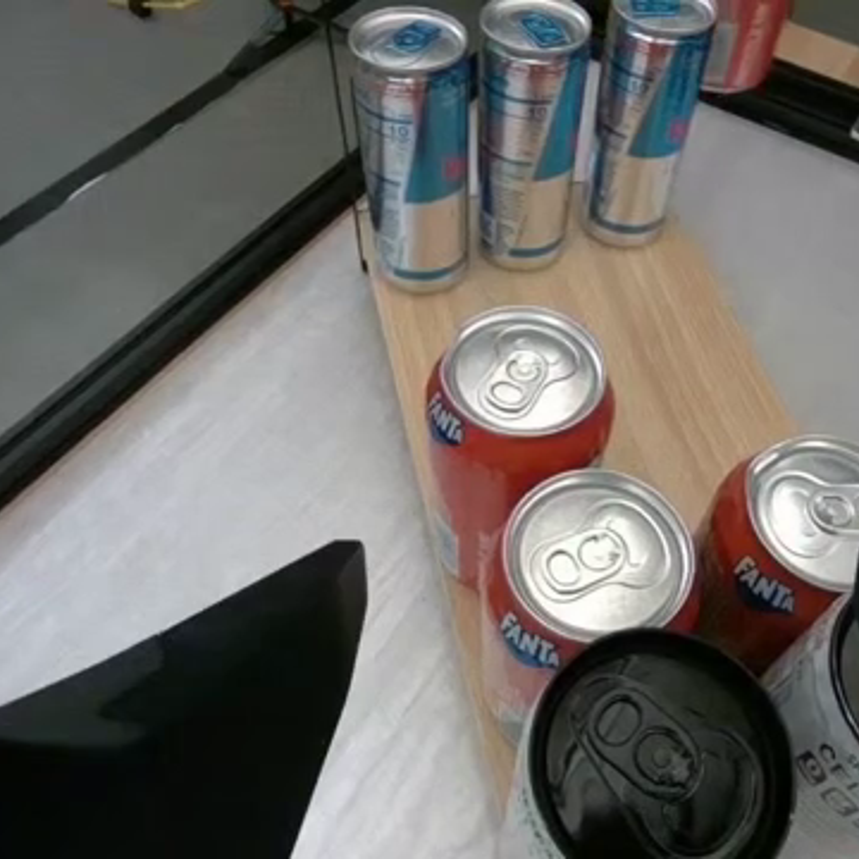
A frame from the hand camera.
how to center the jaws on the black-topped can near (652, 779)? left or right, up or down, how much
(in centimeters) A rough figure will do. Answer: right by 1cm and down by 6cm
Could you tell me the side and height adjustment to line the gripper up with the silver Diet can near (409, 44) (centimeters)? A rough figure will do. Answer: left by 7cm and up by 10cm
How far in the gripper's pointing direction does the silver Diet can near (409, 44) lie beyond the fingertips (centimeters)? A rough figure will do. Answer: 28cm
